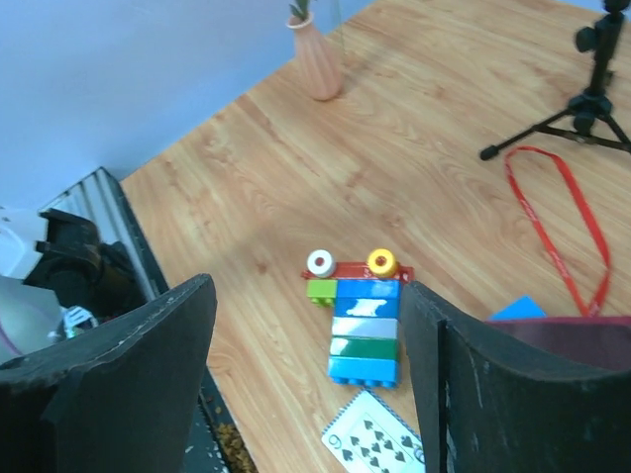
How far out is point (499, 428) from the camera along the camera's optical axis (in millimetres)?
64

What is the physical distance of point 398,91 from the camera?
0.63 m

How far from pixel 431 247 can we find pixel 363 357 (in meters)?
0.15

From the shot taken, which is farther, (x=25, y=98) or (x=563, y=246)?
(x=25, y=98)

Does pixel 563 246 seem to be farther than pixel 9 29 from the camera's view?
No

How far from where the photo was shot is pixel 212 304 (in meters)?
0.15

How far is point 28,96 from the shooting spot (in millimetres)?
647

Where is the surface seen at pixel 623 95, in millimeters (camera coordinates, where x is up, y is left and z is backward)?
(170, -371, -497)

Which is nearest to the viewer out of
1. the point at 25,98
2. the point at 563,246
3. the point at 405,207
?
the point at 563,246

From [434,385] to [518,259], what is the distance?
378mm

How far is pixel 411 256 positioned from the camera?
477 millimetres

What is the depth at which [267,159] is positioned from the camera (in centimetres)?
64.2

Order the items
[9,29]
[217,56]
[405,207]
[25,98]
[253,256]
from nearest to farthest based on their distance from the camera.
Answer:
1. [405,207]
2. [253,256]
3. [9,29]
4. [25,98]
5. [217,56]

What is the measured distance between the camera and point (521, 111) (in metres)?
0.53

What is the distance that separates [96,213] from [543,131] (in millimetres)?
665

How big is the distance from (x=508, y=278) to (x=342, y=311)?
0.566 feet

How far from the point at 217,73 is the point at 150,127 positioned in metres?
0.16

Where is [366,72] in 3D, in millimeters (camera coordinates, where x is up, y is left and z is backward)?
(263, -82, -678)

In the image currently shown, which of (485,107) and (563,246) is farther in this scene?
(485,107)

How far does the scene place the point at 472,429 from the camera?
76 mm

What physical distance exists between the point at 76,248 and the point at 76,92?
336 mm

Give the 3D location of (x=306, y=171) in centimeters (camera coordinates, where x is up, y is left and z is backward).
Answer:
(9.2, 1.2, -60.2)

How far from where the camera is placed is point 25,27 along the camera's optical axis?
59.4cm
